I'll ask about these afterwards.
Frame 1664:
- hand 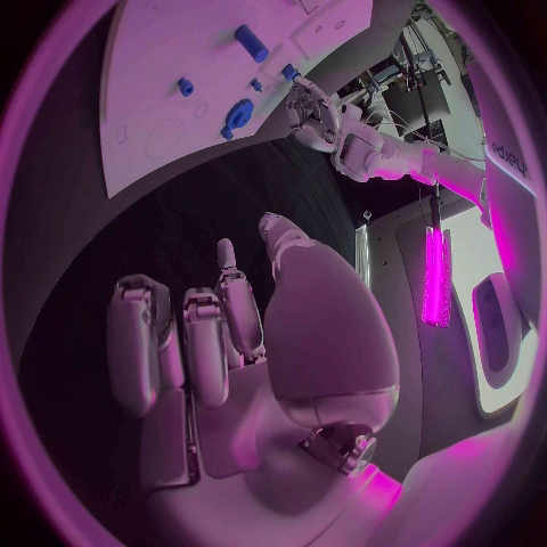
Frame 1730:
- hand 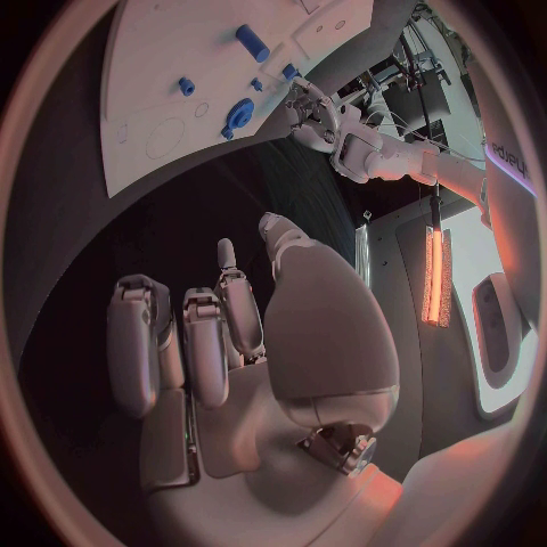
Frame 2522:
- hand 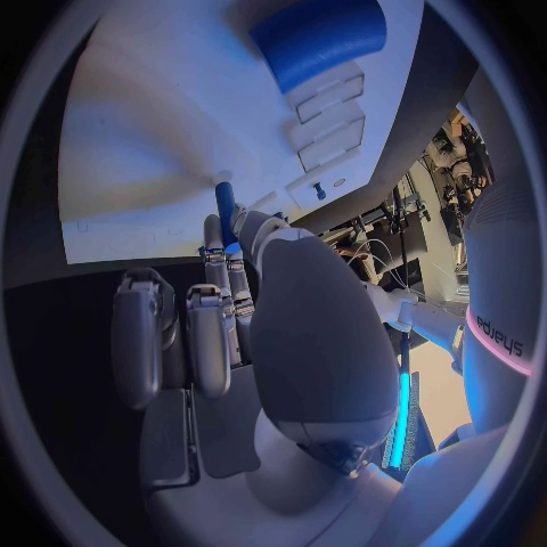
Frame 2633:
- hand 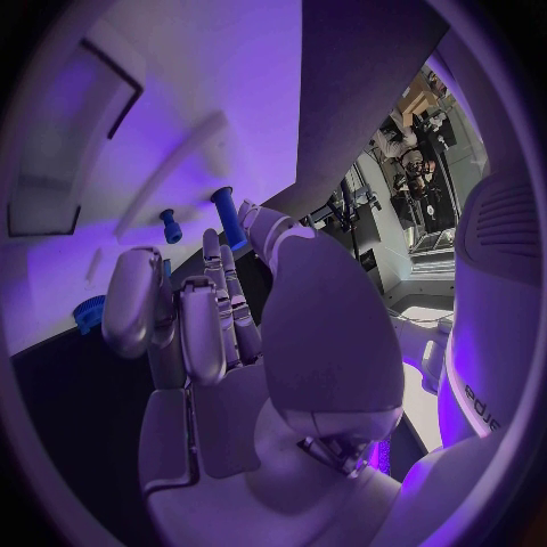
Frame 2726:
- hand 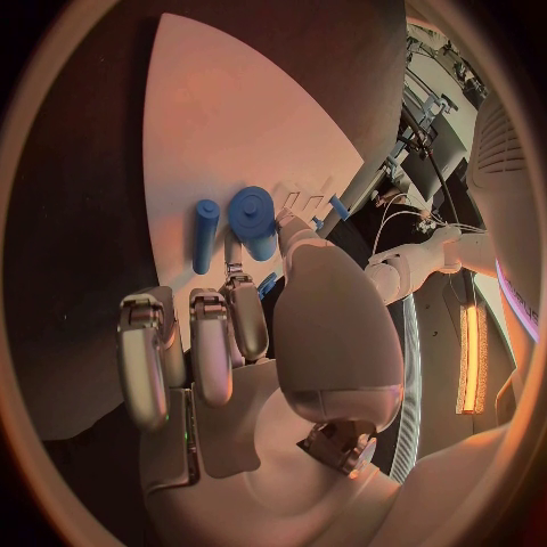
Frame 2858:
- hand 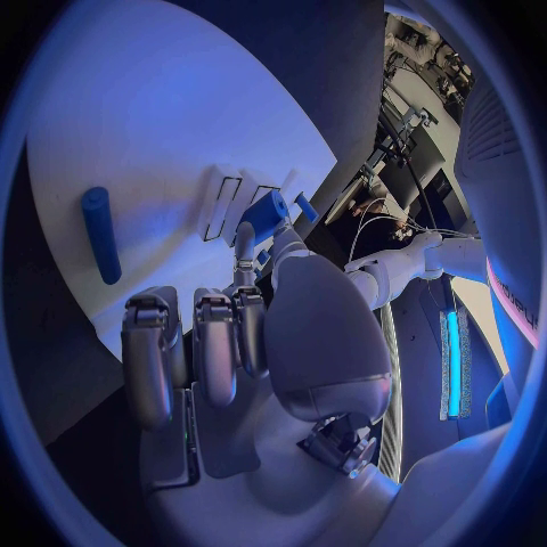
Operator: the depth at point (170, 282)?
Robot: 15 centimetres
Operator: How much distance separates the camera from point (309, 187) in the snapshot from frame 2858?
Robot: 25 centimetres
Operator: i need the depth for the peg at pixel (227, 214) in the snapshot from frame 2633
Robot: 12 centimetres
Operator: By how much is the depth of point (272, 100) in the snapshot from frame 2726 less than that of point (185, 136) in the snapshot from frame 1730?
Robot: 12 centimetres
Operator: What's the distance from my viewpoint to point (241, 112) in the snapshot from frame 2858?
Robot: 8 centimetres
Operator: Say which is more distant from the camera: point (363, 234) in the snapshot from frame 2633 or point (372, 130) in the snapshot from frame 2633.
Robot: Point (363, 234) in the snapshot from frame 2633
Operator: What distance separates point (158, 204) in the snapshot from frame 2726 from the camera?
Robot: 6 centimetres
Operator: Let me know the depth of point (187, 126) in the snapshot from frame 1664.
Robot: 17 centimetres
